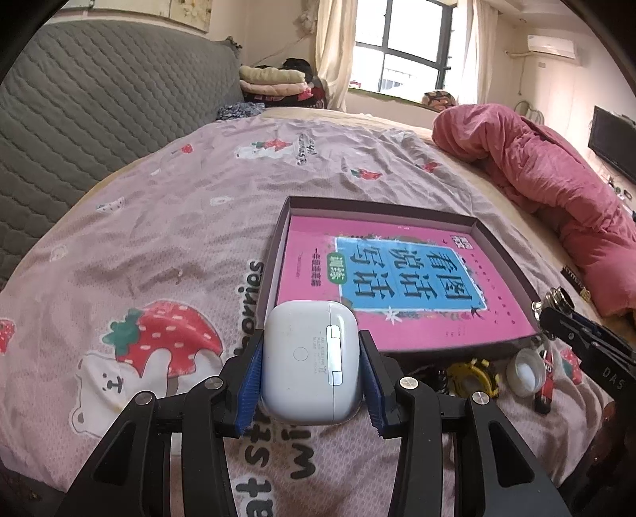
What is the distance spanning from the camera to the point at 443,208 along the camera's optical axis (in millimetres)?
408

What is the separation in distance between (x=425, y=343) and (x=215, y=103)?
1.404m

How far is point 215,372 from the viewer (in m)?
0.155

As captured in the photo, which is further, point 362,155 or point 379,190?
point 362,155

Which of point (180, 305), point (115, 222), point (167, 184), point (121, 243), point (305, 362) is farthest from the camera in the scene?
point (167, 184)

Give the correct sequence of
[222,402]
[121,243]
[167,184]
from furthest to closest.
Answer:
1. [167,184]
2. [121,243]
3. [222,402]

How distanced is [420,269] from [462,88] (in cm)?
352.8

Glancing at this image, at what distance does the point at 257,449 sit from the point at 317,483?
44 mm

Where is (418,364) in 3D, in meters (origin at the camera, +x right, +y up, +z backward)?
(0.076, -0.066, -0.157)

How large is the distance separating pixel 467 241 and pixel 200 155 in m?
0.596

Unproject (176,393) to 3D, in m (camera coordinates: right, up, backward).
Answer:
(-0.099, -0.087, -0.141)

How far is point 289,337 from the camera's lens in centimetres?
10.2

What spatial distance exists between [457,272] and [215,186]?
1.310ft

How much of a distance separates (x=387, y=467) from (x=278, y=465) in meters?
0.072

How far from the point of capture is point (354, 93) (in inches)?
88.10

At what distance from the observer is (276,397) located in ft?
0.294

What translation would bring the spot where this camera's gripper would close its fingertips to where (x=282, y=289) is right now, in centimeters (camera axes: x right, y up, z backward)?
(-2.9, 1.9, -9.8)

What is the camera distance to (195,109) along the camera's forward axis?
0.836 meters

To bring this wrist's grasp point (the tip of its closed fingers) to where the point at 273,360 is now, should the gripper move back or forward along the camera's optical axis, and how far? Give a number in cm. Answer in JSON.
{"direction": "back", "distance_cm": 3.3}

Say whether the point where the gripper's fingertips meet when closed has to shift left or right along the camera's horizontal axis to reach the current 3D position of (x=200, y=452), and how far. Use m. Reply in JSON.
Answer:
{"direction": "left", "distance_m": 0.029}

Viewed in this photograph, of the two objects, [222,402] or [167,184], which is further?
[167,184]

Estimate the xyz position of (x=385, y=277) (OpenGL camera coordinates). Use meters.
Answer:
(0.075, -0.005, -0.251)

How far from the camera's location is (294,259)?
0.868 feet

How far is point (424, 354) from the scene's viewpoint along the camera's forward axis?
0.499 ft

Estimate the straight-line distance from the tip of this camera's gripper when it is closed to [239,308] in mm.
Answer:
108

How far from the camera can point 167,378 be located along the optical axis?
14.8 cm

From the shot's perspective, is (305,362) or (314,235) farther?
(314,235)
